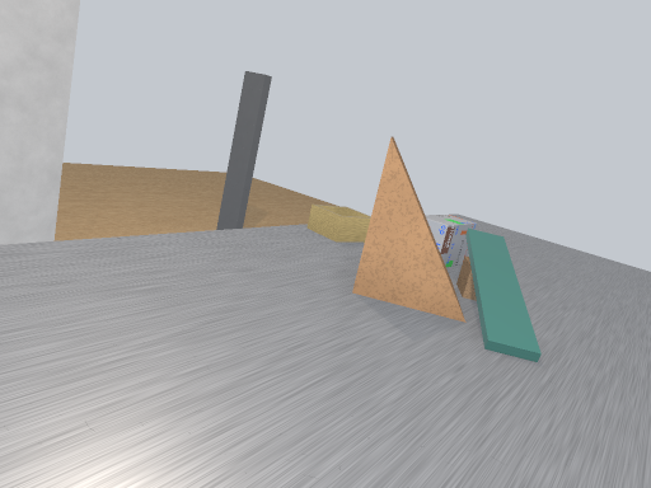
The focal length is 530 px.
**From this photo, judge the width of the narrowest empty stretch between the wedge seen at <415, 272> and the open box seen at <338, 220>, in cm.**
8

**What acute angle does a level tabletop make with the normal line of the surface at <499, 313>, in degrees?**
76

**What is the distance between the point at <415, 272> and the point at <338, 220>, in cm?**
25

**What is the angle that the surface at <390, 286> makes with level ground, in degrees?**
90

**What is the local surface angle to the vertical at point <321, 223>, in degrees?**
0

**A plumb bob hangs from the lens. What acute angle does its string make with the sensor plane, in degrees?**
13

